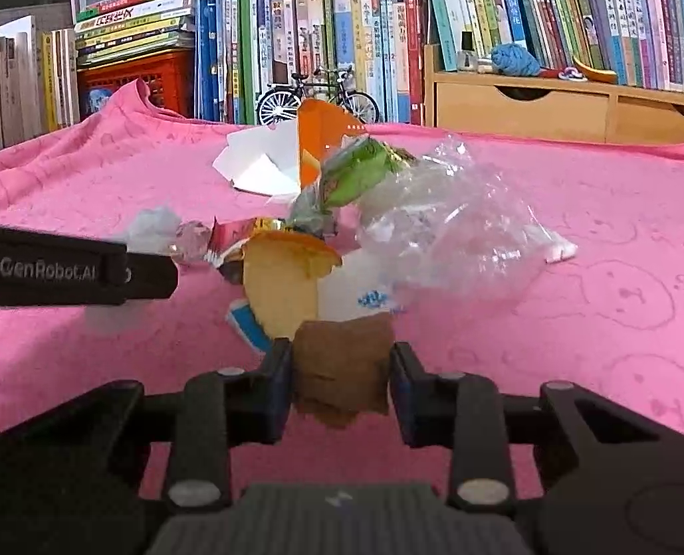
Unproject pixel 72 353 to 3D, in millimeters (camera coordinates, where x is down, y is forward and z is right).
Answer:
(43, 232, -141)

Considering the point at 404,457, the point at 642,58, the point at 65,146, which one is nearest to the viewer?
the point at 404,457

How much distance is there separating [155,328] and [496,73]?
564 mm

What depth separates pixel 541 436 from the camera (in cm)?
8.4

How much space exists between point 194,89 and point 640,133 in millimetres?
656

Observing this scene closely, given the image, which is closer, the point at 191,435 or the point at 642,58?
the point at 191,435

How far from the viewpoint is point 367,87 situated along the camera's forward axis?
2.214 ft

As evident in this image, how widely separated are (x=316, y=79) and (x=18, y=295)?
658mm

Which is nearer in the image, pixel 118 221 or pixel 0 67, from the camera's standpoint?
pixel 118 221

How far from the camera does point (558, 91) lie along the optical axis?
564 mm

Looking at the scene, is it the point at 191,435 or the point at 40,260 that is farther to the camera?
the point at 40,260

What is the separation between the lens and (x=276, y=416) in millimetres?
97

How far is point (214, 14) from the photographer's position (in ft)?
2.12

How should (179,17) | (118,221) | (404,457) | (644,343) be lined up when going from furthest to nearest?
(179,17), (118,221), (644,343), (404,457)

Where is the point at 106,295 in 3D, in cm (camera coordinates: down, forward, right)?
(0.6, 12.5, -6.4)

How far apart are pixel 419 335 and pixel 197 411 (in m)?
0.17

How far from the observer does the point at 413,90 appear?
2.091 ft

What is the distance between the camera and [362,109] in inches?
26.89

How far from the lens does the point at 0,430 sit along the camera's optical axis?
0.588 ft

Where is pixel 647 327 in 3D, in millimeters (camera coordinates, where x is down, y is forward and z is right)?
(30, 228, 163)

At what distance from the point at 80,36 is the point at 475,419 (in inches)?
35.58

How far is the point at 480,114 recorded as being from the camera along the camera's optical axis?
608 mm

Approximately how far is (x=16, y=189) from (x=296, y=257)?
41.7cm
